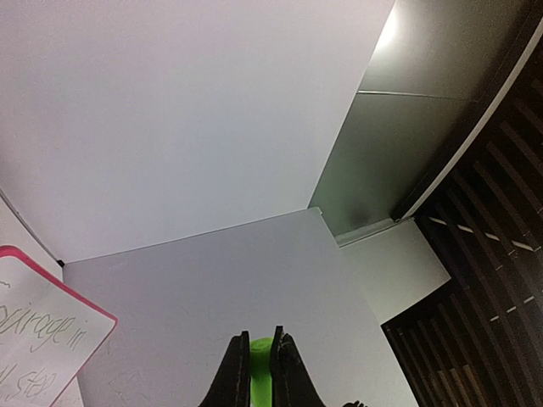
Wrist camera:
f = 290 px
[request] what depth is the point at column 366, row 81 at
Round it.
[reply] 0.82 m
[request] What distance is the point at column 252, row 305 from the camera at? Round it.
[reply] 0.86 m
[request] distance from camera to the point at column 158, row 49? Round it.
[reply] 0.44 m
